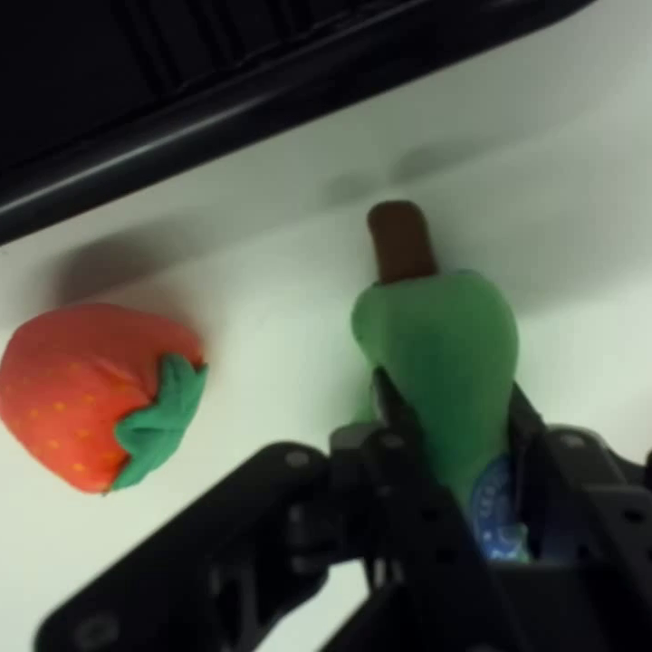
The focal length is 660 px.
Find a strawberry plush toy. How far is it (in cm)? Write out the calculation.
Location: (101, 365)
Opposite edges: (7, 346), (182, 433)
Size in pixels = sqrt((182 - 7)^2 + (433 - 346)^2) = 195 px
True size ≈ 4.9 cm
Distance = focal length * true size / size in pixels = 660 * 4.9 / 195 = 16.6 cm
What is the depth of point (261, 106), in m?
0.13
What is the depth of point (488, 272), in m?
0.17
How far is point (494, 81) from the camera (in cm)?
15.3
